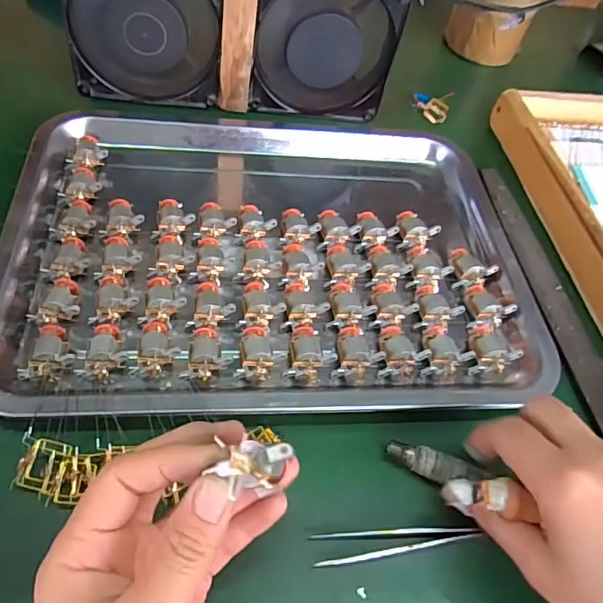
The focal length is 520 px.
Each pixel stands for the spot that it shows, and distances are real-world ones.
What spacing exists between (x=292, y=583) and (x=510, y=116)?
1.417 feet

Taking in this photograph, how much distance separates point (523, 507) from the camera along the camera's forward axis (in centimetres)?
23.5

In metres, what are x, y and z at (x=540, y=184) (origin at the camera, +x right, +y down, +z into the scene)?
(0.201, -0.099, 0.444)

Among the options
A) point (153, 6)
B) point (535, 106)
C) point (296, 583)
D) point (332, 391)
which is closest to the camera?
point (296, 583)

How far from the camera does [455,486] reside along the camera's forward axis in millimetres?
266

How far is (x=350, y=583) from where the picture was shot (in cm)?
25.4

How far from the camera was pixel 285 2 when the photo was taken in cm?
42.1

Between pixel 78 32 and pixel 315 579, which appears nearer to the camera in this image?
pixel 315 579

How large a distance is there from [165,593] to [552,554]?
15.8 centimetres

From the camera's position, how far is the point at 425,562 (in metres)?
0.263

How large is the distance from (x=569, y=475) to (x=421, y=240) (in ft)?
0.666

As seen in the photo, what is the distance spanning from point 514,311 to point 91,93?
15.12 inches

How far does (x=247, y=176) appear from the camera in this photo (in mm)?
552

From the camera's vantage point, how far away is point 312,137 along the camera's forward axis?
48.2 centimetres

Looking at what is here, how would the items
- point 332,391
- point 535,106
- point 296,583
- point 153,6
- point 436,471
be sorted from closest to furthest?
point 296,583
point 436,471
point 332,391
point 153,6
point 535,106

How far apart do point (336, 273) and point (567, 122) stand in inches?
12.48

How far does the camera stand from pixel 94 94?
44.4cm

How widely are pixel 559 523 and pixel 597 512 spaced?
0.052 feet

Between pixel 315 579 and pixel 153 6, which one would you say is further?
pixel 153 6

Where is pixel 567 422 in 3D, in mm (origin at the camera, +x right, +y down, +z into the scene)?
(125, 57, 249)

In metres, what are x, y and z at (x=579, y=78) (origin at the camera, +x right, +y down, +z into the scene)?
(0.340, -0.274, 0.643)

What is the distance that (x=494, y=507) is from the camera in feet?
0.782
